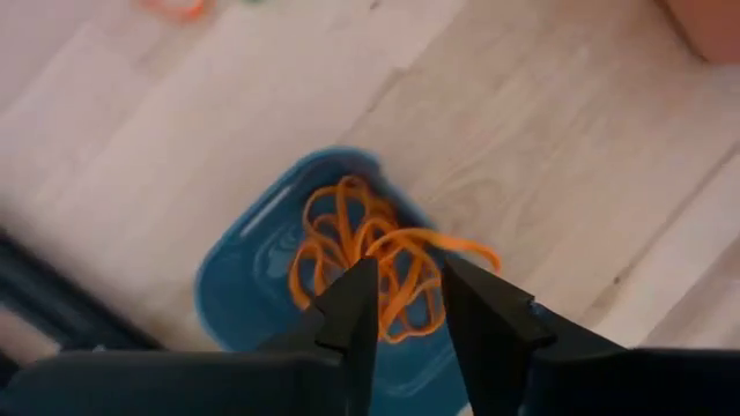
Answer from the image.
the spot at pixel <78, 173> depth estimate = 20 cm
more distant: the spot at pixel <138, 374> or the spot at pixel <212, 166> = the spot at pixel <212, 166>
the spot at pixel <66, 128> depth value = 19 cm
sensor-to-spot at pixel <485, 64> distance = 22 cm
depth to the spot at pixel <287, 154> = 21 cm
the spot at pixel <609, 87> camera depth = 23 cm
